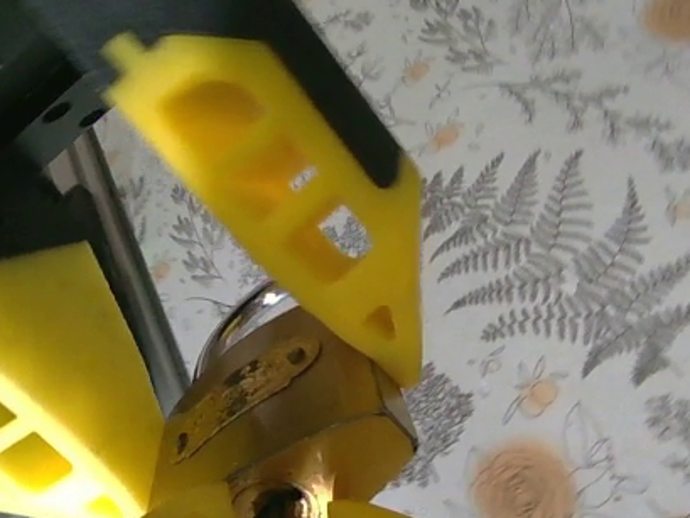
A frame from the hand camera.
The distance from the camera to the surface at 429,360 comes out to 31.2 centimeters.
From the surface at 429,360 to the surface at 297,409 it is 22.3 centimeters.
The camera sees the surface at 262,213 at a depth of 9.0 centimeters.
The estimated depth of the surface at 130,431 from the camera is 11.2 centimeters.
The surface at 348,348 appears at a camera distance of 10.2 centimeters.
